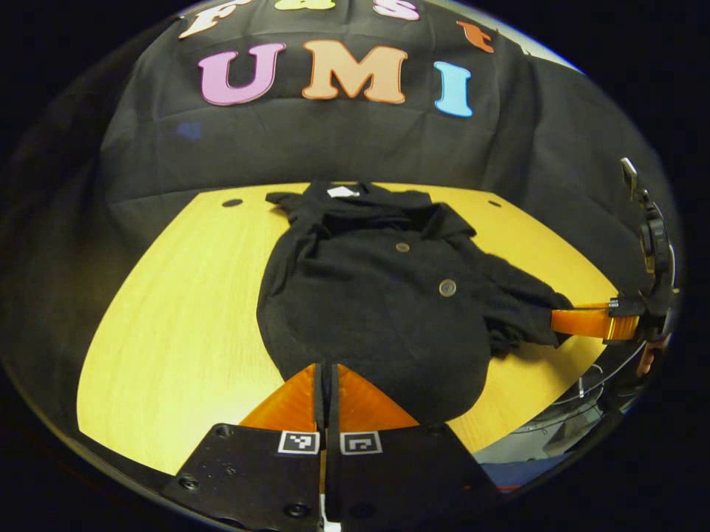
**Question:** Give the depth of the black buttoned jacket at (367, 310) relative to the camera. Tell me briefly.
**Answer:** From the viewpoint of this photo, the black buttoned jacket at (367, 310) is 9.2 inches away.

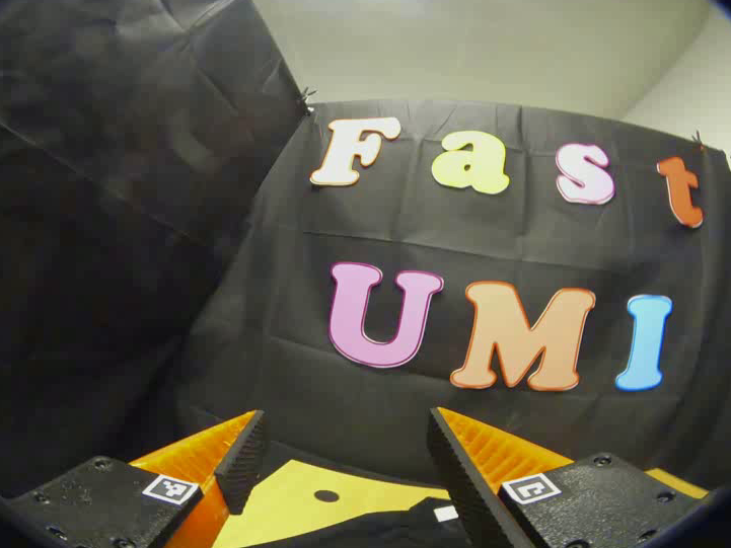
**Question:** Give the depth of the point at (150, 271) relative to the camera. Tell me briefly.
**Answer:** From the viewpoint of this photo, the point at (150, 271) is 23.8 inches away.

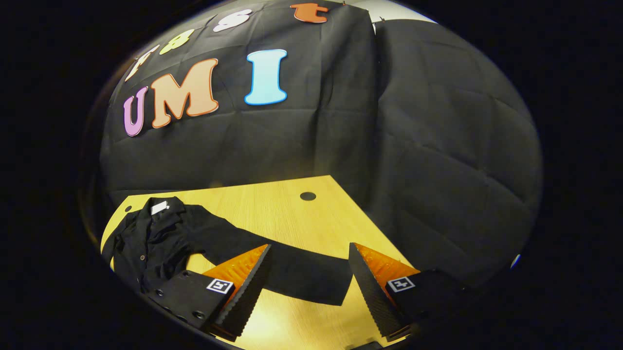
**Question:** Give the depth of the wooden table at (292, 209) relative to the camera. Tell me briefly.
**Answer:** From the viewpoint of this photo, the wooden table at (292, 209) is 17.2 inches away.

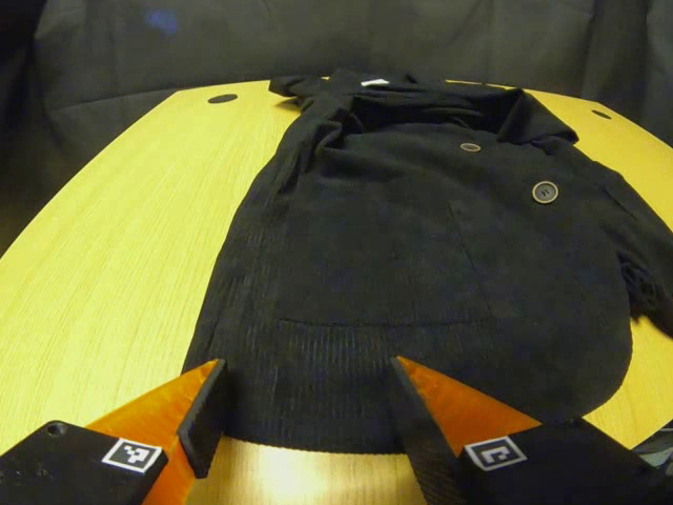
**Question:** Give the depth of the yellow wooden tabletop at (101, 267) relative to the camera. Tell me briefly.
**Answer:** From the viewpoint of this photo, the yellow wooden tabletop at (101, 267) is 6.8 inches away.

